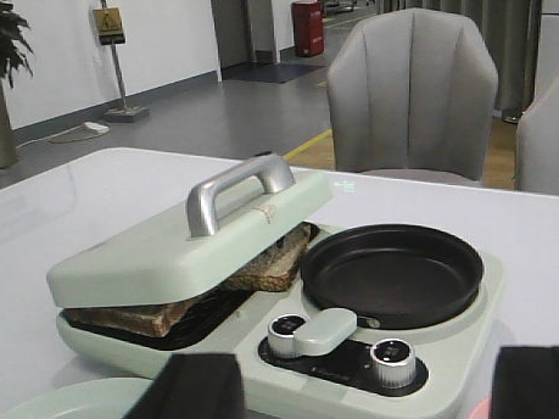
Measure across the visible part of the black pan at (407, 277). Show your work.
Real size ≈ 15.8 cm
Opposite edges: (301, 276), (481, 276)
Apparent size = 481 - 301 = 180 px
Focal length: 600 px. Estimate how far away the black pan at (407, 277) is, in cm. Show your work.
Distance = focal length * real size / apparent size = 600 * 15.8 / 180 = 52.7 cm
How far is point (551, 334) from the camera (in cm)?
57.1
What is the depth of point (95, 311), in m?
0.494
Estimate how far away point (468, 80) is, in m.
1.679
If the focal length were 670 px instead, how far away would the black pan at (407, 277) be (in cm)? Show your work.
Distance = focal length * real size / apparent size = 670 * 15.8 / 180 = 58.8 cm
